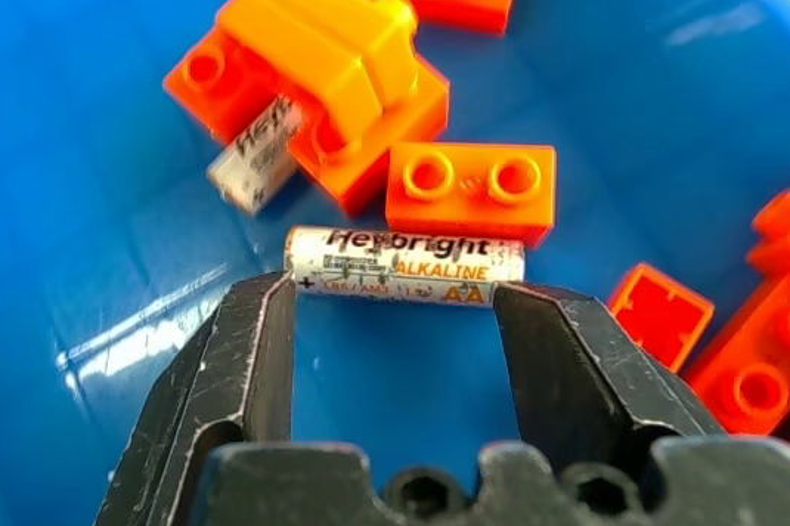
The width across the battery at column 405, row 265 works out to 1.4 centimeters.
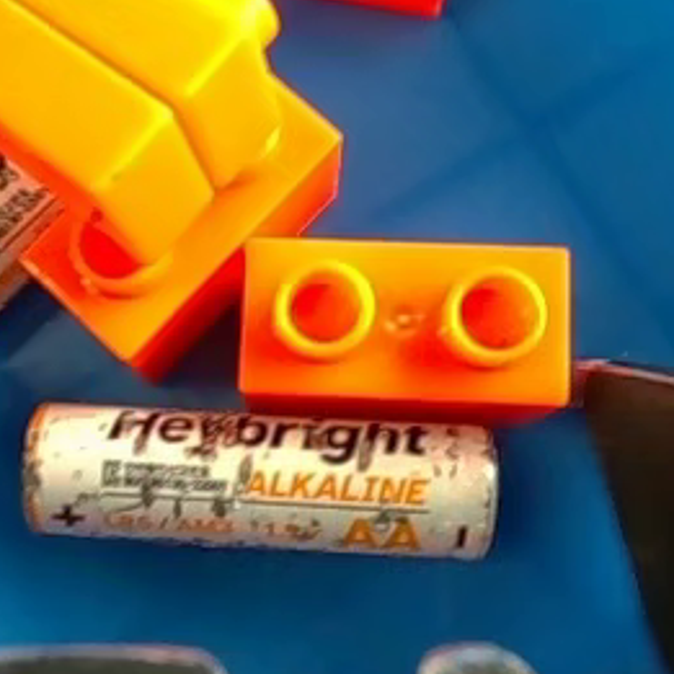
The width across the single orange brick at column 409, row 329 works out to 1.7 centimeters.
